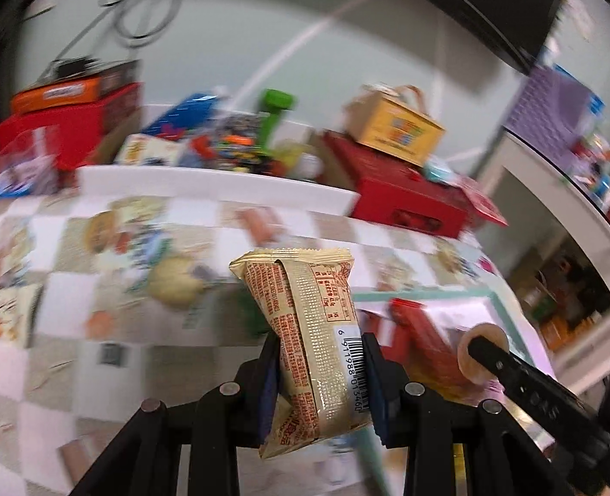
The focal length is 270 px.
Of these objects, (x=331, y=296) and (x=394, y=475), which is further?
(x=394, y=475)

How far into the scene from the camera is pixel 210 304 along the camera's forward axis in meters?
0.226

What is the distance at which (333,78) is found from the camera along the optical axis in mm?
530

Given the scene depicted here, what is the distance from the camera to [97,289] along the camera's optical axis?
0.189 meters

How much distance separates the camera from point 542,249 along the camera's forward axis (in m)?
1.308

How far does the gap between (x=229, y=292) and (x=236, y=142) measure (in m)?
0.357

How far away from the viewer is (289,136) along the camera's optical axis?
0.606 meters

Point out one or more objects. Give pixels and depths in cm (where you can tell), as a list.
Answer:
- barcode (357, 372): 9.7 cm
- checkered bench (61, 251)

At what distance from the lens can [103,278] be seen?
198 mm

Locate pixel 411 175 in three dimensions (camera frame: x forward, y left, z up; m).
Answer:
(0.555, -0.239, 0.168)

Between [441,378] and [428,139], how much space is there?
57.5cm

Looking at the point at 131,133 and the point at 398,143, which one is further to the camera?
the point at 398,143

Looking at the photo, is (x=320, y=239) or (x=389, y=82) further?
(x=389, y=82)

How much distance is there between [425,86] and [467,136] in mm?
252

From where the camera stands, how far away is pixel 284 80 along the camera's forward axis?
0.518 m

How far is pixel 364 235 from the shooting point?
372 mm

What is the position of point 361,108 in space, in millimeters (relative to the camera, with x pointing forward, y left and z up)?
(554, -126, 331)

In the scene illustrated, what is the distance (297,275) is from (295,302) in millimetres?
13
